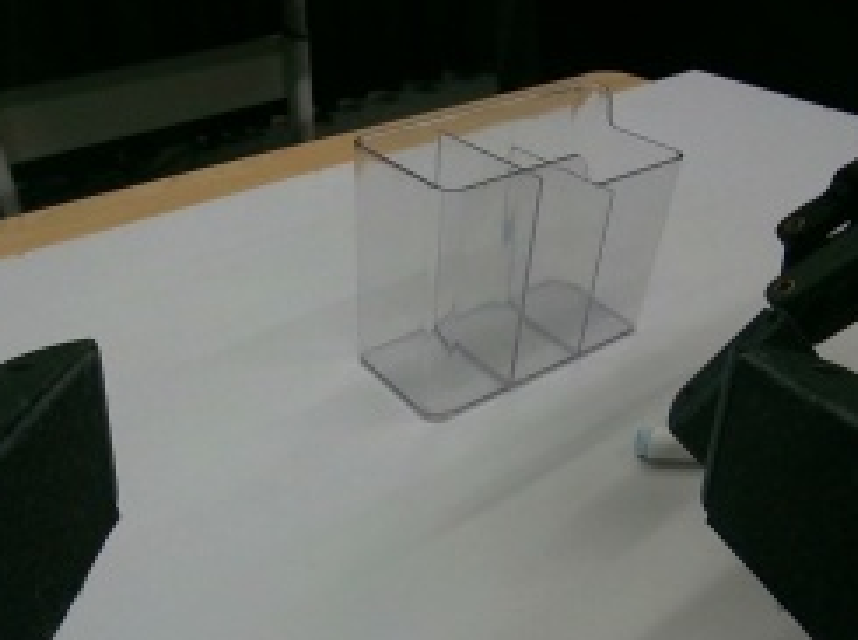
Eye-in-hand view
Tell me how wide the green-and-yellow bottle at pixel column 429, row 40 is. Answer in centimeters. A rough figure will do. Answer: not in this picture
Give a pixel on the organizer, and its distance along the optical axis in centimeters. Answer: column 520, row 260, 29 cm
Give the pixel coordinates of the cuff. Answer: not in this picture
